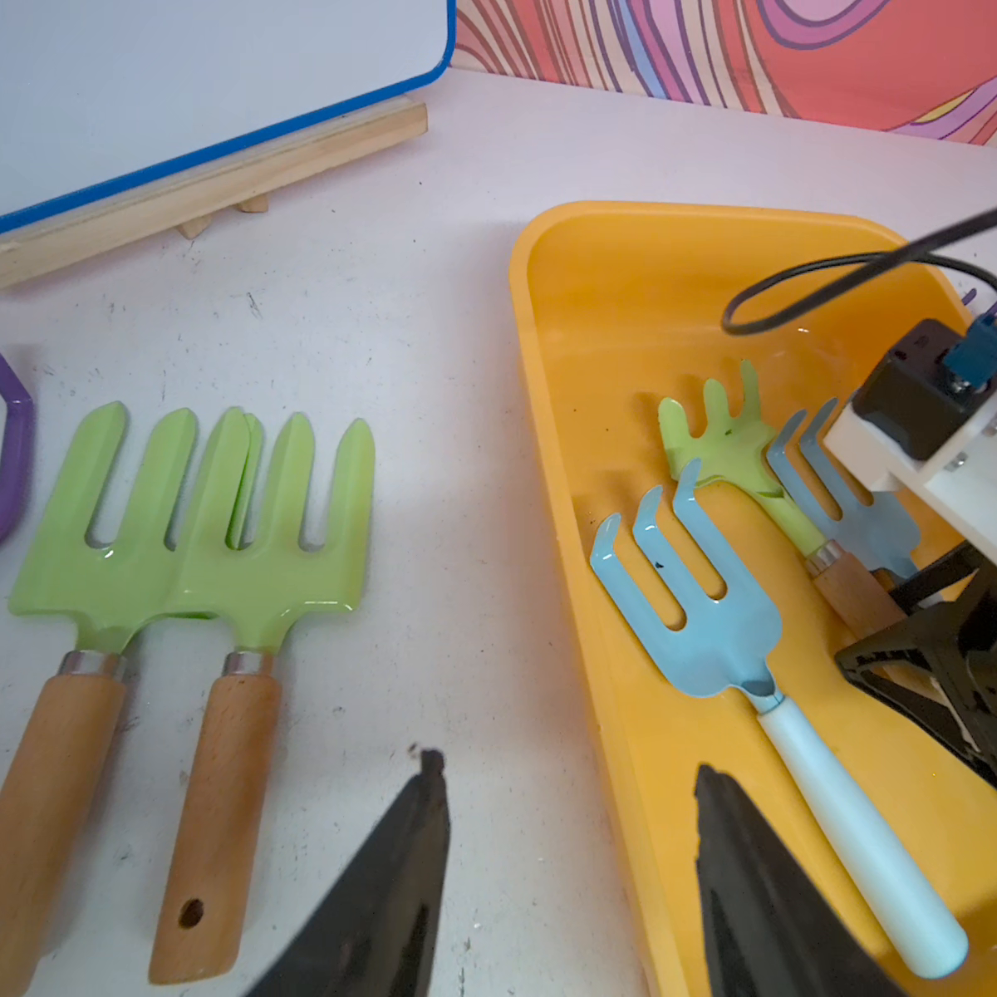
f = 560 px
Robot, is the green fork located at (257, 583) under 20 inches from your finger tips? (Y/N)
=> Y
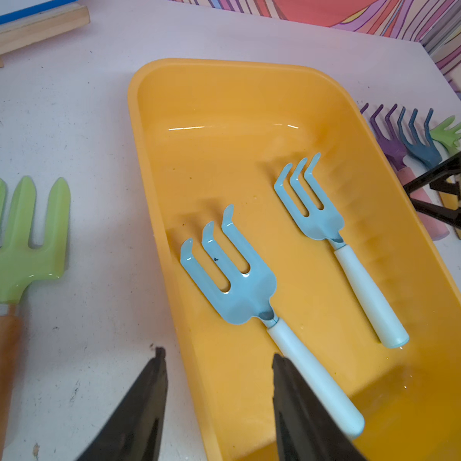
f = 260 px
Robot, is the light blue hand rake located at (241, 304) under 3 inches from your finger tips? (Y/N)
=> N
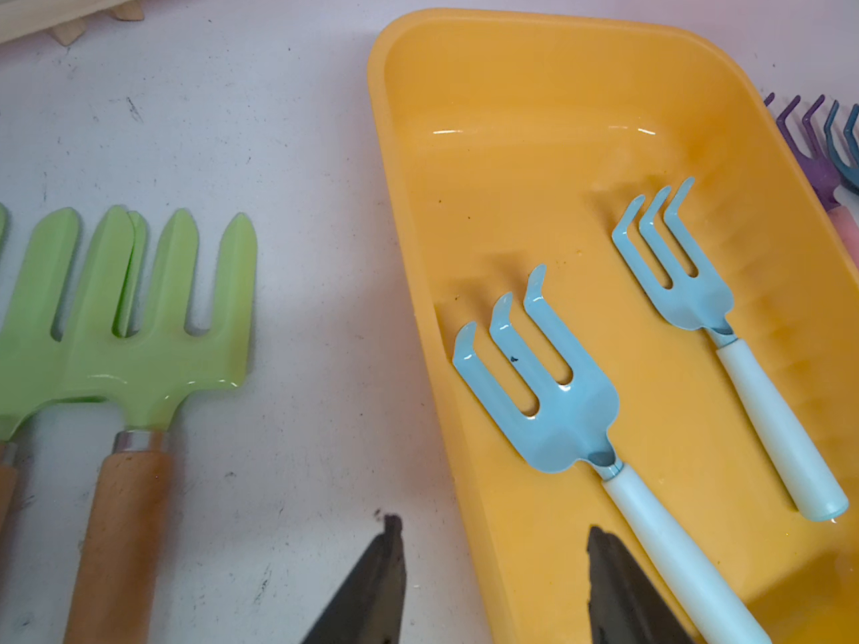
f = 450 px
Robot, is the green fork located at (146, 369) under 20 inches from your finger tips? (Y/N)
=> Y
